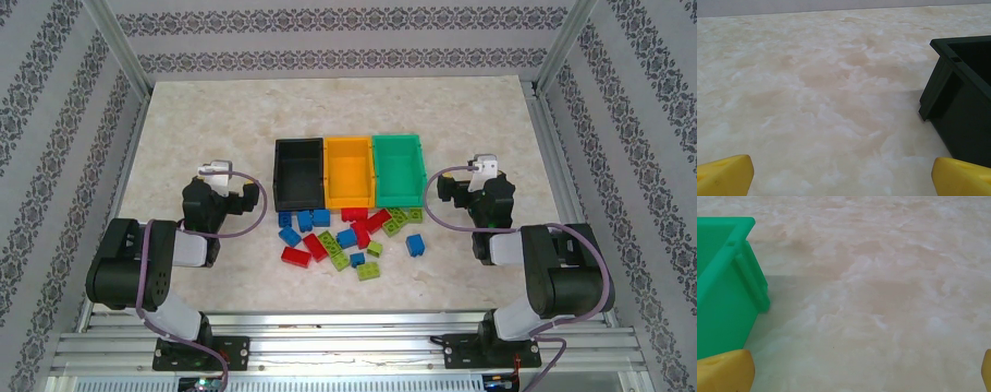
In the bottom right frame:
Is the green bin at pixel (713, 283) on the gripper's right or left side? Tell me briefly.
Left, as far as I can tell.

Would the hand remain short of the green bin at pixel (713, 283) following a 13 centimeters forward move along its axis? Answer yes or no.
no

